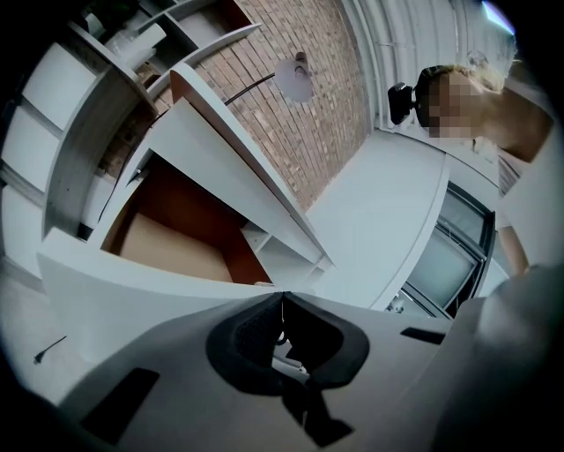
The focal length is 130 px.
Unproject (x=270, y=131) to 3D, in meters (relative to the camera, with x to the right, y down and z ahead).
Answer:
(-0.066, -0.591, 0.724)

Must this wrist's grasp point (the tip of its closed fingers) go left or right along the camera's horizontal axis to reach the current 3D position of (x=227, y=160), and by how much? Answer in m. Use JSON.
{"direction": "left", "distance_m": 0.093}

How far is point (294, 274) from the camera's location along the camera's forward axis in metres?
0.78

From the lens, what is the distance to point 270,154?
824mm

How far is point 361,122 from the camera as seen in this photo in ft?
3.97

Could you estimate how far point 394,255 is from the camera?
2.925 ft

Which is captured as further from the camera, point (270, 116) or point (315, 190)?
point (315, 190)

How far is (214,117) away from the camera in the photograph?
0.12 meters

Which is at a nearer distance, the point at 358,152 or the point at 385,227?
the point at 385,227

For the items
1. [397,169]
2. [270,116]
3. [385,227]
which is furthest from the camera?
[397,169]

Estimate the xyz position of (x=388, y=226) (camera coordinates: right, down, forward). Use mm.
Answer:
(953, 1, 997)

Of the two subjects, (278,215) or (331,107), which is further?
(331,107)

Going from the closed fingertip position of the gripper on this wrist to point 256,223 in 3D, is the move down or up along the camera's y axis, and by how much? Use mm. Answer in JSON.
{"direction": "up", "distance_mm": 59}

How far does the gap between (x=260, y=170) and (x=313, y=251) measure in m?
0.53

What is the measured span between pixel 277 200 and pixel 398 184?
149.4cm

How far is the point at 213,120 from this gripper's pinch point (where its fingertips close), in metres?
0.21

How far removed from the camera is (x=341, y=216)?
123.6 cm

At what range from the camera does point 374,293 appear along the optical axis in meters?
0.86

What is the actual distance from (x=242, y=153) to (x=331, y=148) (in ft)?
4.24

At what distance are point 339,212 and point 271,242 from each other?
2.503 feet

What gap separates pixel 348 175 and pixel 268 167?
1530 millimetres

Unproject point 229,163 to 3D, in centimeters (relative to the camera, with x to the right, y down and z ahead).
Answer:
(-8.4, -10.3, 20.0)

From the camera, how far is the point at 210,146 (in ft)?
0.55

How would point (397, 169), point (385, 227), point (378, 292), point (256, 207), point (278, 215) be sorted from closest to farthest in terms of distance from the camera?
point (256, 207) < point (278, 215) < point (378, 292) < point (385, 227) < point (397, 169)

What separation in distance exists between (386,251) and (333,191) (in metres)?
0.81

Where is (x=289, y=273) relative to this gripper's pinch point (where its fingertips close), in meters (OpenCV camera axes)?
(0.047, 0.239, 0.694)

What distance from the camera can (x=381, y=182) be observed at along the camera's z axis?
1173mm
